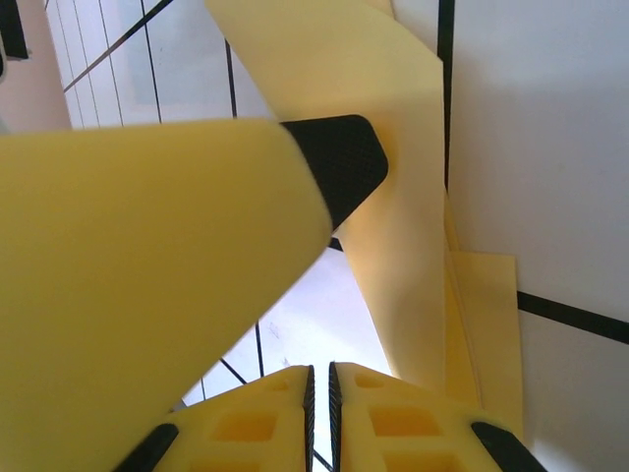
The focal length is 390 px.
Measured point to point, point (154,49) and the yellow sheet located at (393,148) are 0.19 m apart.
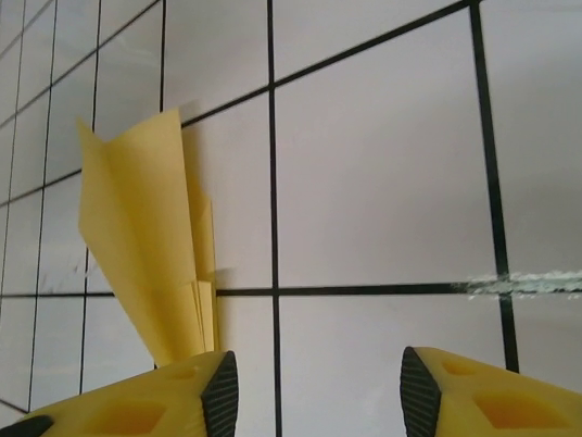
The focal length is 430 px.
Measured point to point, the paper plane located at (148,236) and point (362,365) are 0.15 m apart.
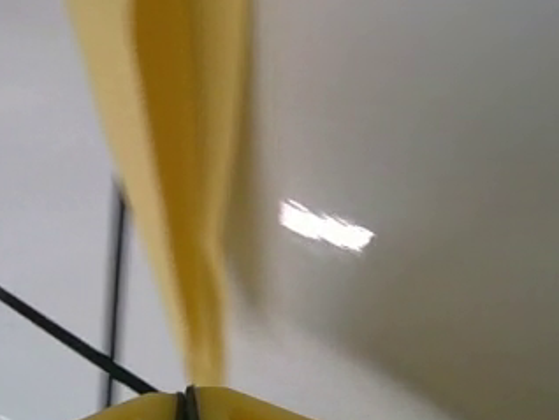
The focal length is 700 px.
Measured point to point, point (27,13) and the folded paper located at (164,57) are 0.04 m apart.
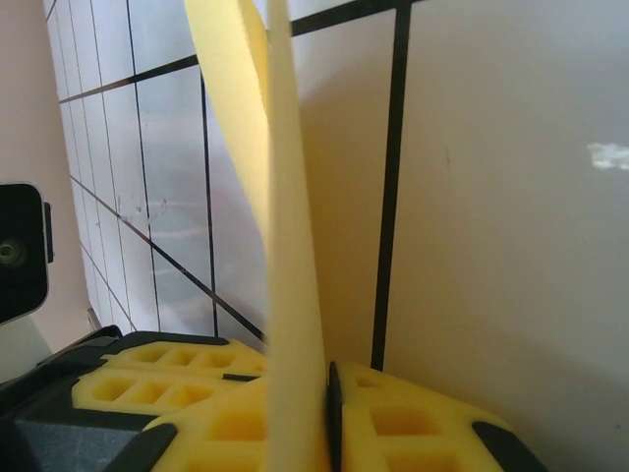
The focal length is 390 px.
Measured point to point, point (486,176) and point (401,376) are 0.05 m apart.
